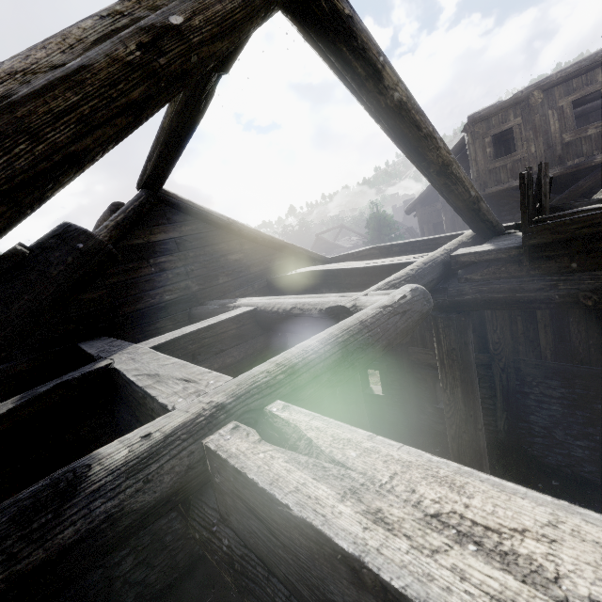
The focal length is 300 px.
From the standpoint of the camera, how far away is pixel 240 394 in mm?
1651

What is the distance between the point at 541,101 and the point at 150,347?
1451cm

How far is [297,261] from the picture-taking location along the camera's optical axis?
8492mm

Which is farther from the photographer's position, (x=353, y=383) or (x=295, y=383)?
(x=353, y=383)

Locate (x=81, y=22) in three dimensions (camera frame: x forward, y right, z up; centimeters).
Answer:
(134, -98, 124)

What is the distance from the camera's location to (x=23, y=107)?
1.12 metres

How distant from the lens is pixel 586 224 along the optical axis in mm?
3049

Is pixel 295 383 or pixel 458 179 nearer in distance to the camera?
pixel 295 383

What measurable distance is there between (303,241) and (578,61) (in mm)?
58879

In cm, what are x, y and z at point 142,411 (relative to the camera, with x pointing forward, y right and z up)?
(223, -118, -82)

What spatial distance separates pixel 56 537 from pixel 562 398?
26.9 ft

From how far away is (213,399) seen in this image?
1605mm

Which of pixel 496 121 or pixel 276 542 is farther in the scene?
pixel 496 121

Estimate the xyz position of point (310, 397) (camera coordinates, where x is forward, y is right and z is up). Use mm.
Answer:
(1934, 63, -619)

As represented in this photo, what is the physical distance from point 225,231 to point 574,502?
9351 millimetres

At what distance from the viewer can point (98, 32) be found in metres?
1.32

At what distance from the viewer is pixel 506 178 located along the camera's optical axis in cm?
1182

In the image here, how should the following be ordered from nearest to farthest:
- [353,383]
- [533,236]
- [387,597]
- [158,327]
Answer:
[387,597] < [533,236] < [158,327] < [353,383]

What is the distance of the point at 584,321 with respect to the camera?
551 centimetres

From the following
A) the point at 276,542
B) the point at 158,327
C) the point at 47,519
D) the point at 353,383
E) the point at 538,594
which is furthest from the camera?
the point at 353,383

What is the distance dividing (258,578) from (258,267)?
6770 millimetres

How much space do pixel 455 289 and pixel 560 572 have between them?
4.08 meters

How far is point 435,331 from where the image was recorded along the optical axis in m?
4.74
